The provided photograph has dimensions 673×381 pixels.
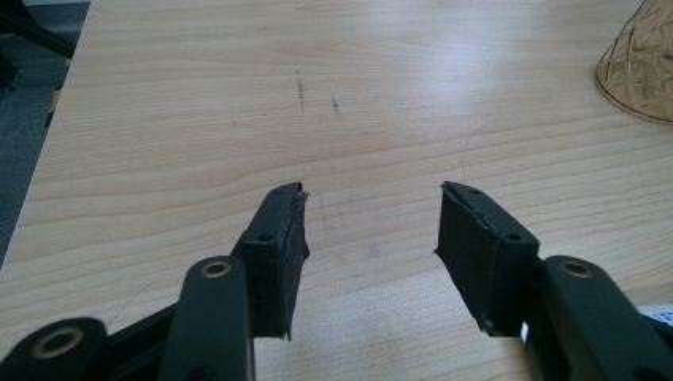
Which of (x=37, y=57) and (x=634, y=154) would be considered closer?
(x=634, y=154)

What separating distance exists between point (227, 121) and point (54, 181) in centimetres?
9.6

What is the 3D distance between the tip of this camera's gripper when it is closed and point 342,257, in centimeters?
5.6

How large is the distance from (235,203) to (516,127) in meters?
0.177

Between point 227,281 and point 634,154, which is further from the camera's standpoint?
point 634,154

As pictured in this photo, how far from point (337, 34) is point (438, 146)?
128 mm

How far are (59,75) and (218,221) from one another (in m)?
1.379

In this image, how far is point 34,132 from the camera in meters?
1.015

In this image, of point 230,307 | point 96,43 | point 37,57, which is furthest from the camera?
point 37,57

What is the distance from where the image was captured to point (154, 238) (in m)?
0.166

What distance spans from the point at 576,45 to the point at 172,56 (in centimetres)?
30.9

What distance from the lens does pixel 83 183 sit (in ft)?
0.597

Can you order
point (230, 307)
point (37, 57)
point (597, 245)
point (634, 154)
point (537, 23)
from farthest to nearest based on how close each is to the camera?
point (37, 57) → point (537, 23) → point (634, 154) → point (597, 245) → point (230, 307)

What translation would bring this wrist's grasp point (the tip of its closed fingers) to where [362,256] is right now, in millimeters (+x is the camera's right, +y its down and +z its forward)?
(3, 24, 51)

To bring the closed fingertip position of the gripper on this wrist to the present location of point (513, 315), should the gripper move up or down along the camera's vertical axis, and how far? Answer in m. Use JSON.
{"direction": "down", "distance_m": 0.020}

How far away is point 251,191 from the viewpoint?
0.600ft

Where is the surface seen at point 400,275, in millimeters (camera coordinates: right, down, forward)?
(30, 39, 160)

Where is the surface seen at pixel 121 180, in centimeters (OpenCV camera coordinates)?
(-11.6, -0.6, 18.4)

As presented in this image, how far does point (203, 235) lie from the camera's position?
0.168 metres

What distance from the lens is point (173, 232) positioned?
0.168 m

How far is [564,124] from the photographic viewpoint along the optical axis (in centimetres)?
22.1

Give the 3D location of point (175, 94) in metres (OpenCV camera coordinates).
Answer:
(-0.104, -0.062, 0.222)

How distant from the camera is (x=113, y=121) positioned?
0.678 feet

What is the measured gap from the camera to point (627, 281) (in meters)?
0.163

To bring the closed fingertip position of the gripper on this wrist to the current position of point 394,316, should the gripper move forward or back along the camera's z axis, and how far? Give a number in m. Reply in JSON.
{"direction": "forward", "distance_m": 0.036}

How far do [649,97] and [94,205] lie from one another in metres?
0.339

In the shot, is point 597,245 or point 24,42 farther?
point 24,42
